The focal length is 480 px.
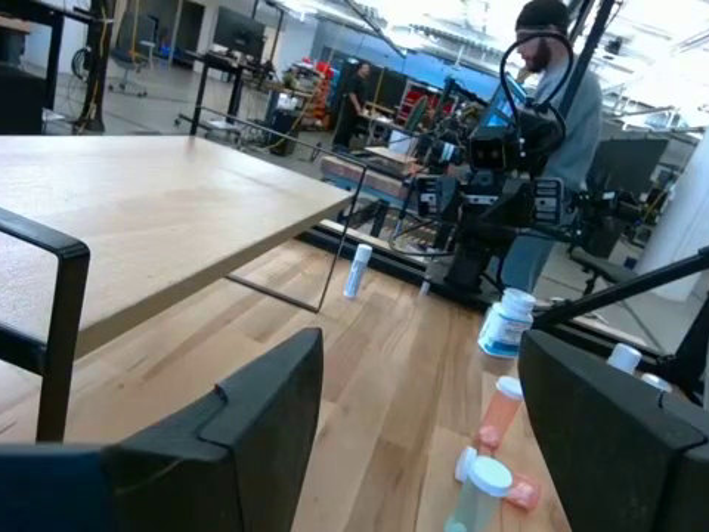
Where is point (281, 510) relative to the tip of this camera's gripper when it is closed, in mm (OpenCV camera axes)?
(-30, 19, -31)

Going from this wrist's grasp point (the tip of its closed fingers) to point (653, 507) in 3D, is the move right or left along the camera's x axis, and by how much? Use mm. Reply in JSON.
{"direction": "right", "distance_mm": 22}

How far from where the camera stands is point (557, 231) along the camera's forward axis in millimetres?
560

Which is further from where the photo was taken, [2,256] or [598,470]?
[2,256]

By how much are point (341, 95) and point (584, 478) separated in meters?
4.010

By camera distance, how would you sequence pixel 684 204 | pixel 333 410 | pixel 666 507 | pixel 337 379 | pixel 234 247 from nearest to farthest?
pixel 666 507 → pixel 234 247 → pixel 333 410 → pixel 337 379 → pixel 684 204

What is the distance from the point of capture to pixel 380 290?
2.263ft

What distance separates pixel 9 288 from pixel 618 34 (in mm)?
4718

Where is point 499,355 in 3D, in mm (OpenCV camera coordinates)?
(186, 114, 596)

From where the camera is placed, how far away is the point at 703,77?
3613 mm

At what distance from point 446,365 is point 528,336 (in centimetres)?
44.8

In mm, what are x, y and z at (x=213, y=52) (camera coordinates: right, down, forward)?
(-1085, -1653, 3785)

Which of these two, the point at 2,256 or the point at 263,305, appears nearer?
the point at 2,256

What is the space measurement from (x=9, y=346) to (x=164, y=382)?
23.3 centimetres

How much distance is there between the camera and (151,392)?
358mm

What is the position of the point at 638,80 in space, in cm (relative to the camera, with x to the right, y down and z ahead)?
(238.4, -155.6, 383.6)

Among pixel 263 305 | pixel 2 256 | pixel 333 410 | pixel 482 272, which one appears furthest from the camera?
pixel 482 272

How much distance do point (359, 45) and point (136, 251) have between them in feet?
13.561

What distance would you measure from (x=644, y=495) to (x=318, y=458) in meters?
0.309

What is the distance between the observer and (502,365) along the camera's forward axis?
57.6 centimetres

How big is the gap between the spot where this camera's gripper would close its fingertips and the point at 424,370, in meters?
0.417

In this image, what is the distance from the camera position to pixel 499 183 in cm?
57.0

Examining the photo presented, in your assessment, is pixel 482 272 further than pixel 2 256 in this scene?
Yes

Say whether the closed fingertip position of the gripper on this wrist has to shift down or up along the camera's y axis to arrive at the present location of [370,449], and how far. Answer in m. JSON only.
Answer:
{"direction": "down", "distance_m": 0.122}

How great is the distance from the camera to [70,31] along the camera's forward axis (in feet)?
11.909

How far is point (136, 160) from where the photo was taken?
0.368 meters

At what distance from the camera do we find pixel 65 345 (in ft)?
0.491
